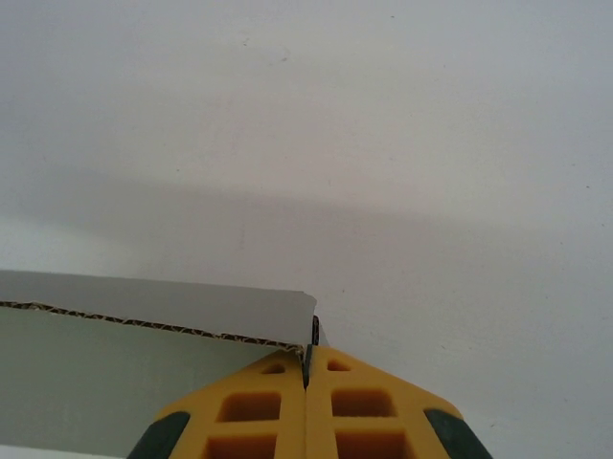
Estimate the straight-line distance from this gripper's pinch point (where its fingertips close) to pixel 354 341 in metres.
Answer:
0.11

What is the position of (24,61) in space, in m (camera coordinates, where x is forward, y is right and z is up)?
(0.303, -0.232, 0.137)

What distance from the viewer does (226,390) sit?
72mm

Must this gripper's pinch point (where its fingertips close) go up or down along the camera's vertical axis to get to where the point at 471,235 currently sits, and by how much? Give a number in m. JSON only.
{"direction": "up", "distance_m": 0.032}

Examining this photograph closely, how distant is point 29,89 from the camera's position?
0.29 m

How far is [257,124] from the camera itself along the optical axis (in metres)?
0.26

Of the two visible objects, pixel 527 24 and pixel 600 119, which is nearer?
pixel 600 119

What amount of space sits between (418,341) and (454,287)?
0.04 metres

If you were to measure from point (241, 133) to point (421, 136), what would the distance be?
122 mm

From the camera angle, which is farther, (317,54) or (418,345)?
(317,54)

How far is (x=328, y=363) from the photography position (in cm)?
8.4

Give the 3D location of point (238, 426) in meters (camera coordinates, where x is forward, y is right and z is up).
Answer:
(0.060, -0.011, -0.032)

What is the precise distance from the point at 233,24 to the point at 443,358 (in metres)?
0.29

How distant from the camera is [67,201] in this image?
0.25m

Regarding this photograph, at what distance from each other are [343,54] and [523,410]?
252 millimetres

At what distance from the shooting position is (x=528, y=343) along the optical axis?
0.20 meters

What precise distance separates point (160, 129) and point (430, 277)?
0.681ft

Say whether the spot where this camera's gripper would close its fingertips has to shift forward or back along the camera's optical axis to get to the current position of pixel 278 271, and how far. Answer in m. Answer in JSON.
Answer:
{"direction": "forward", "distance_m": 0.126}

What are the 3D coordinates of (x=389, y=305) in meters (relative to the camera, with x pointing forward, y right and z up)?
(0.208, 0.045, -0.043)

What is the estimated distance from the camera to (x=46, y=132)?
27.3 cm

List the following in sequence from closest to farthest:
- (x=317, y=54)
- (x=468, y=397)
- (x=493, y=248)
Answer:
(x=468, y=397) → (x=493, y=248) → (x=317, y=54)

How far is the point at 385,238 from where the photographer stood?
0.728 feet

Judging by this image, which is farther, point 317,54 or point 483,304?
point 317,54

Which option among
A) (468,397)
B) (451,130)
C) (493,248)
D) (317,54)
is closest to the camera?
(468,397)

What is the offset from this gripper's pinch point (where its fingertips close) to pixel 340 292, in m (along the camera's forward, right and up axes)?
(0.119, 0.017, 0.000)

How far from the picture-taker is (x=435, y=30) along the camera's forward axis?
279mm

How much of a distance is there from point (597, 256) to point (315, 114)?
19.1 centimetres
